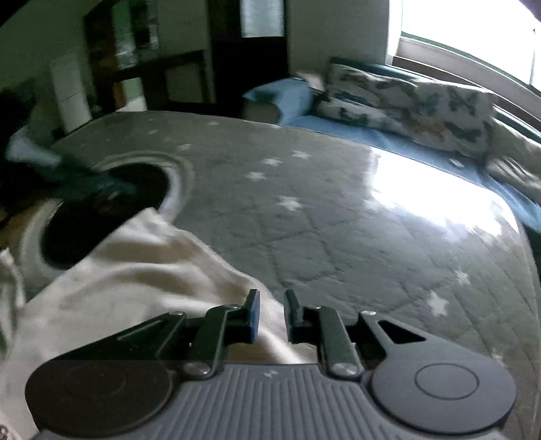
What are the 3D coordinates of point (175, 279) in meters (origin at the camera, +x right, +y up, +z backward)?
(-0.083, -0.039, -0.209)

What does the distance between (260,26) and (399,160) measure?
8.645ft

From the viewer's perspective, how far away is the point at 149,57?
79.35 inches

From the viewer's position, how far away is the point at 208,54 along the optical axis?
6.554 feet

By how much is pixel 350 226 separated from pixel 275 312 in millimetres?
135

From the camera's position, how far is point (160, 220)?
10.38 inches

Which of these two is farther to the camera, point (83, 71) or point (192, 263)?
point (83, 71)

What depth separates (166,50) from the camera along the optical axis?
2157 millimetres

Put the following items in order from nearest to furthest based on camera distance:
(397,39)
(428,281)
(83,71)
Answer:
(428,281), (397,39), (83,71)

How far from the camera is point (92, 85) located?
3.259 m

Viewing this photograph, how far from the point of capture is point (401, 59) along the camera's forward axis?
1.406m

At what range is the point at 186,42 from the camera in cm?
199.7

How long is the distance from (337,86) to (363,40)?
0.477 m

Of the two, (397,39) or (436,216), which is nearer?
(436,216)

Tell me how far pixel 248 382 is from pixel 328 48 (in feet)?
6.800

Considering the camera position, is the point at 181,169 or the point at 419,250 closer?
the point at 419,250

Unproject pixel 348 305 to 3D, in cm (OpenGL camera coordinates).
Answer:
(6.6, -5.9, -19.9)

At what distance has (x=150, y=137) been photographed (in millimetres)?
476

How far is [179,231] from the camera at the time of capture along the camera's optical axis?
0.245 m

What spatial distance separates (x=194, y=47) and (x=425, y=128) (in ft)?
7.600

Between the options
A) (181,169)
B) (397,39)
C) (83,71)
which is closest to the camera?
(181,169)

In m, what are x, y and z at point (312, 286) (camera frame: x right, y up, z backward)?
(0.037, -0.044, -0.215)

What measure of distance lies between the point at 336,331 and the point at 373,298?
0.146m
